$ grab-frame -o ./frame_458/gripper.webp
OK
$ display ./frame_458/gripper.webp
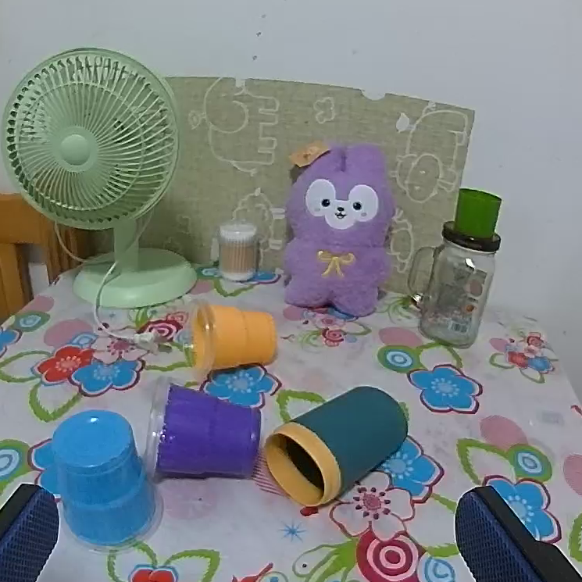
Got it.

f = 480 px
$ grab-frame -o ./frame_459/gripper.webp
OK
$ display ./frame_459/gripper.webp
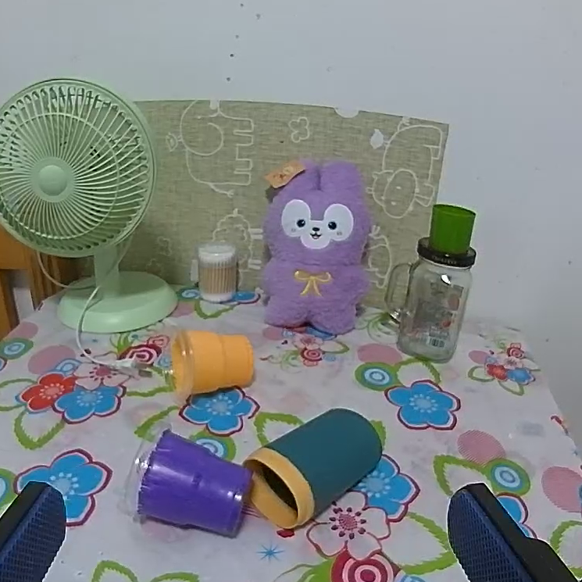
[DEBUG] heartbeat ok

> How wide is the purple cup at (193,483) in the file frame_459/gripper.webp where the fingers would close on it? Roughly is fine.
roughly 8 cm
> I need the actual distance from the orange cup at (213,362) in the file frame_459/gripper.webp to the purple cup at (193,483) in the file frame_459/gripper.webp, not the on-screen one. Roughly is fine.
roughly 17 cm
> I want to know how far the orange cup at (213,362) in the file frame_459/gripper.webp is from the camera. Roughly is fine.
roughly 47 cm
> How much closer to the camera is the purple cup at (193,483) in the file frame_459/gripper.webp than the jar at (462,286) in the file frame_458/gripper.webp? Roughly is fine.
20 cm
